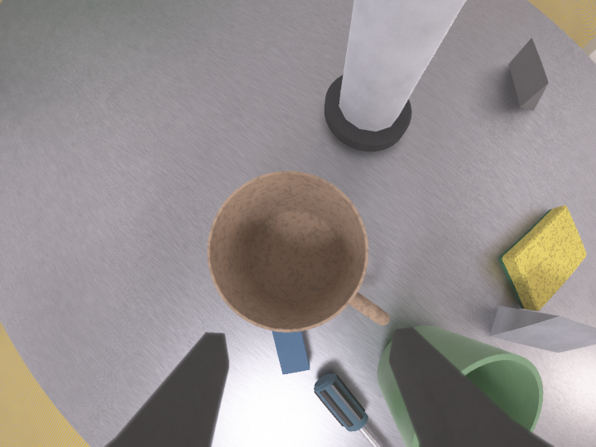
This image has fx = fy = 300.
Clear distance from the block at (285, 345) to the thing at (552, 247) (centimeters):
21.7
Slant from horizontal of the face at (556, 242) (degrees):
0
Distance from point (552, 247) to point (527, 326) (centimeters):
9.7
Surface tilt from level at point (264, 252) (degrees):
0
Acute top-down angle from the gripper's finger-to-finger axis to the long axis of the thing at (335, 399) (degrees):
55
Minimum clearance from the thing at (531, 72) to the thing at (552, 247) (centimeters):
13.3
